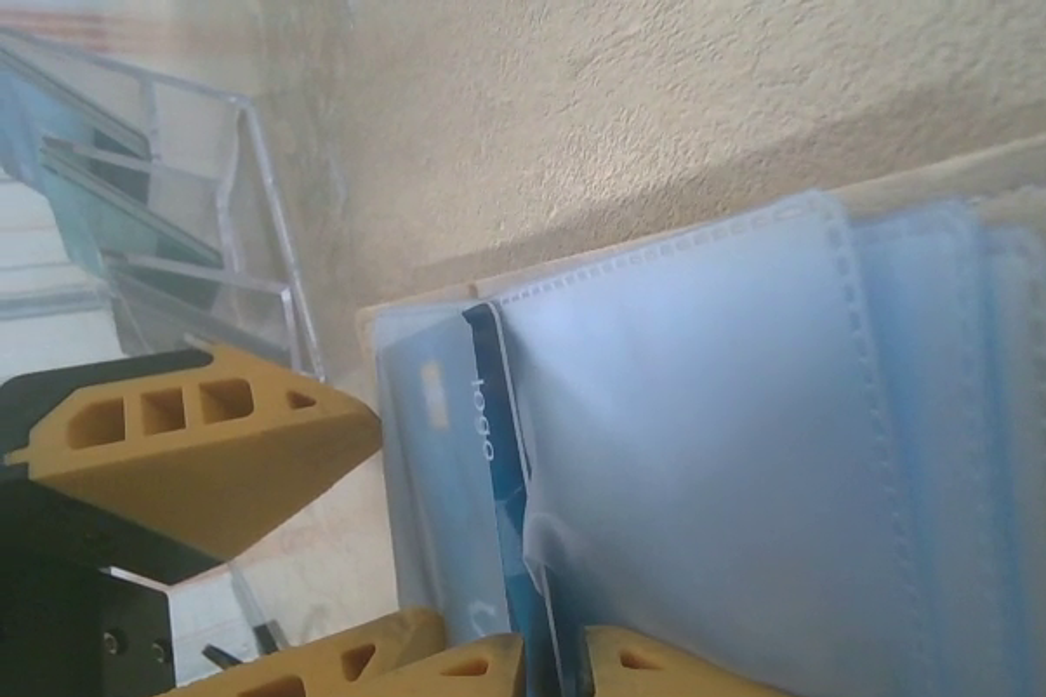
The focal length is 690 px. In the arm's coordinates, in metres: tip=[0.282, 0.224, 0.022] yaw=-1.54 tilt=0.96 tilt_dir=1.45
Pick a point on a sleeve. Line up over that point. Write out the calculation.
Sleeve: at (728, 451)
Going straight down, the gripper lands at: (575, 651)
Gap right in the image ≈ 0.019 m
Gap up in the image ≈ 0.035 m
Image right, in the arm's axes = (cos(yaw), sin(yaw)) = (cos(-1.54), sin(-1.54)) = (0.031, -1.000)
Image up, in the arm's axes = (-sin(yaw), cos(yaw)) = (1.000, 0.031)
Move = gap right × image right + gap up × image up = 0.019 × (0.031, -1.000) + 0.035 × (1.000, 0.031) = (0.036, -0.018) m
New position = tip + move = (0.282, 0.224) + (0.036, -0.018) = (0.318, 0.206) m
Length of the move = √(0.036² + (-0.018)²) = 0.040 m
Lined up already (within 0.02 m)? 0.040 ≥ 0.02, so no
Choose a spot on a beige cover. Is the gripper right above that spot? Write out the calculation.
Beige cover: at (1041, 165)
Going straight down, the gripper lands at: (575, 651)
Gap right in the image ≈ 0.042 m
Gap up in the image ≈ 0.064 m
Image right, in the arm's axes = (cos(yaw), sin(yaw)) = (cos(-1.54), sin(-1.54)) = (0.031, -1.000)
Image up, in the arm's axes = (-sin(yaw), cos(yaw)) = (1.000, 0.031)
Move = gap right × image right + gap up × image up = 0.042 × (0.031, -1.000) + 0.064 × (1.000, 0.031) = (0.065, -0.040) m
New position = tip + move = (0.282, 0.224) + (0.065, -0.040) = (0.347, 0.184) m
Length of the move = √(0.065² + (-0.040)²) = 0.076 m
Lined up (within 0.02 m)? 0.076 ≥ 0.02, so no
